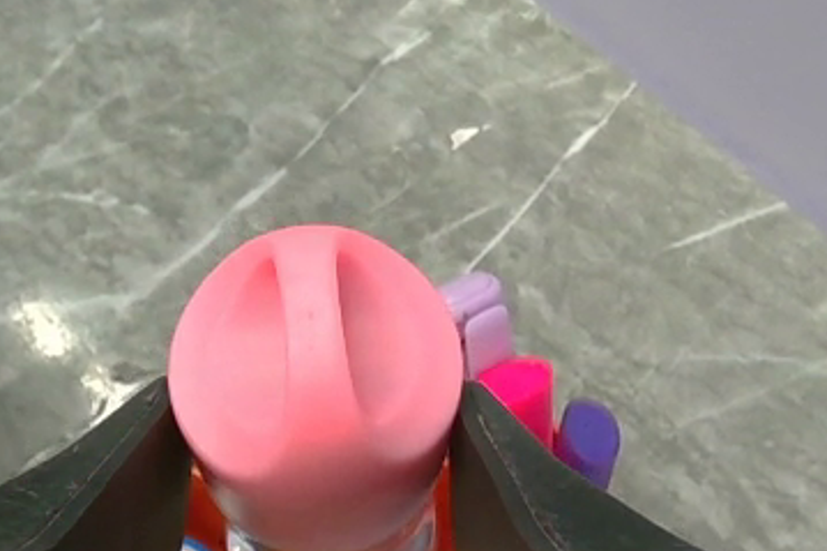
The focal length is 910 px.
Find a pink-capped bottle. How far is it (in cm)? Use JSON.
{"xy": [314, 358], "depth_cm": 11.4}
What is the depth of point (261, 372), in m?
0.120
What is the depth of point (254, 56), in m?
0.452
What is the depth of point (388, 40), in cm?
46.0
